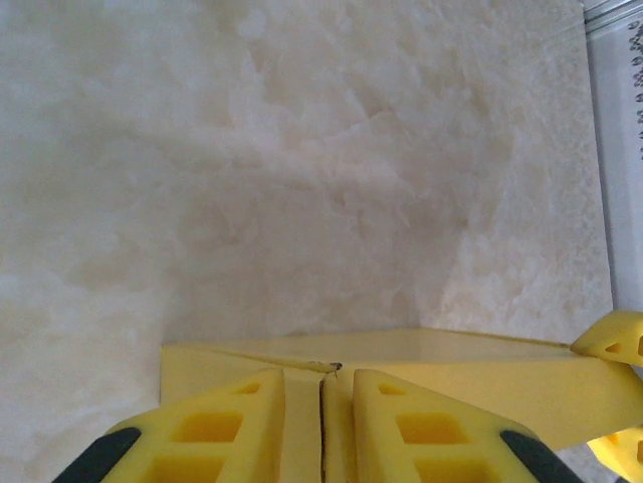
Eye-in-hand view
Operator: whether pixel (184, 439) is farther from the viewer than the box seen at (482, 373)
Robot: no
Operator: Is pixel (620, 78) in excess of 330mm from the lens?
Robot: yes
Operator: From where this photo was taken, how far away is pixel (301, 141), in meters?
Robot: About 0.260m from the camera.
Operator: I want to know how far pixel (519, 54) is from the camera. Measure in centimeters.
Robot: It's roughly 46.8cm from the lens.
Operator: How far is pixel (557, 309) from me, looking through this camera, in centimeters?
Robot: Roughly 47.4cm.
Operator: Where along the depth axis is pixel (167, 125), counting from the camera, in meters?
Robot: Estimated at 0.206m.
